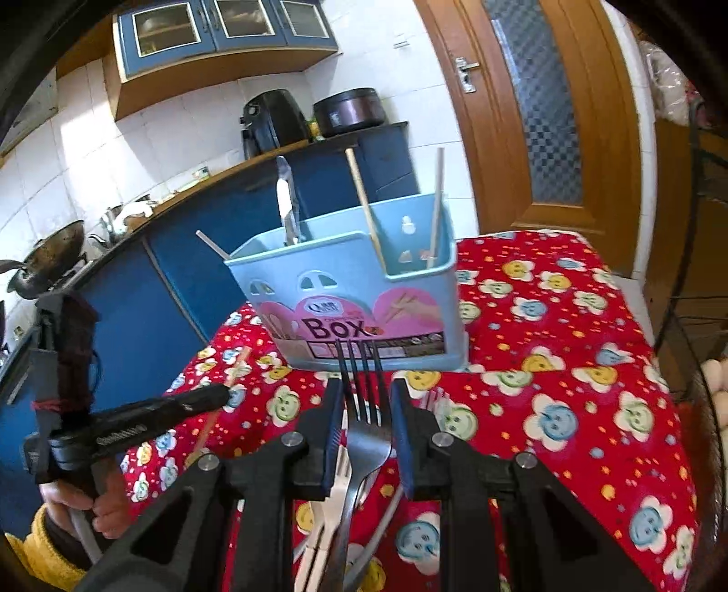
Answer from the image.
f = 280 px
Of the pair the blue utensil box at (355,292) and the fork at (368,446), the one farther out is the blue utensil box.
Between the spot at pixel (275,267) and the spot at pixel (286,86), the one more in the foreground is the spot at pixel (275,267).
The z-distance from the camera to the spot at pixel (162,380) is 539 millimeters.
